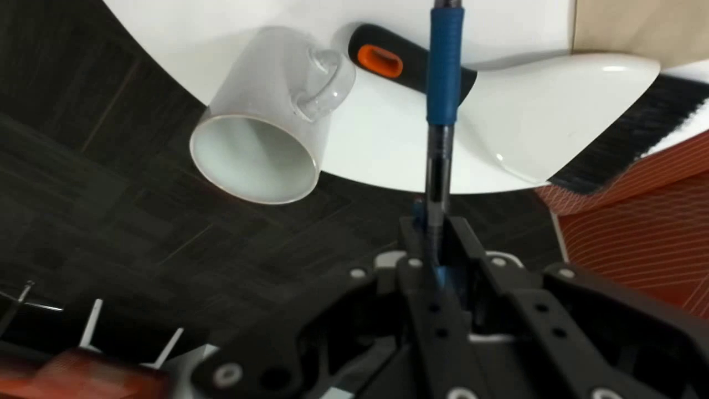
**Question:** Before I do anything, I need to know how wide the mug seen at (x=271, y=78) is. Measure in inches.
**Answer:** 3.3 in.

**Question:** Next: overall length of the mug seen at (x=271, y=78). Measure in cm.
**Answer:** 13.9 cm.

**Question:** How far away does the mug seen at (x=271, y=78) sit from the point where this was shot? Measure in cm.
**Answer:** 28.0 cm.

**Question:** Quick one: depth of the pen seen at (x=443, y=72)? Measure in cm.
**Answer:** 13.8 cm.

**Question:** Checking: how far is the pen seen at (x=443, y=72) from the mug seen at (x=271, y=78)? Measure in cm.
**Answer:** 17.3 cm.

